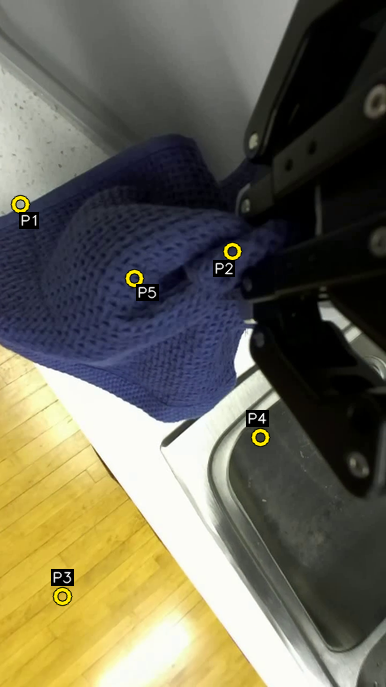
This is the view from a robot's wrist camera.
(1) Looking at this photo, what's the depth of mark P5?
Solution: Approximately 5.4 in
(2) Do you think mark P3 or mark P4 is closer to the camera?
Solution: Mark P4
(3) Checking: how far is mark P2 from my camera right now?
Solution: Approximately 4.9 in
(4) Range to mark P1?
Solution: Approximately 10.9 in
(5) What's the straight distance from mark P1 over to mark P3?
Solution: Approximately 51.9 in
